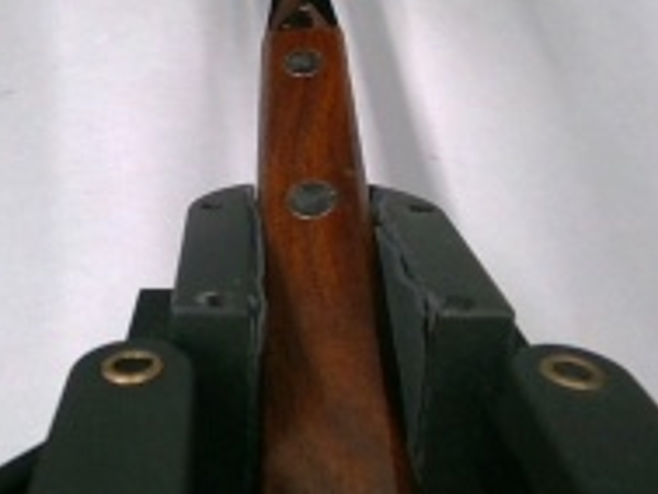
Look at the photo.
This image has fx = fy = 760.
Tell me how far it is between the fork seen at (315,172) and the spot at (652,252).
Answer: 9.7 cm.
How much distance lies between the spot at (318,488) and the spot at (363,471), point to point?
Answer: 0.4 cm.
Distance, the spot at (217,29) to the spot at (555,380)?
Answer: 14.3 cm.
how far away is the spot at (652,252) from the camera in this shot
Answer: 16.7 cm.
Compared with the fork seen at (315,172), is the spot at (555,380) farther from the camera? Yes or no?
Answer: No.
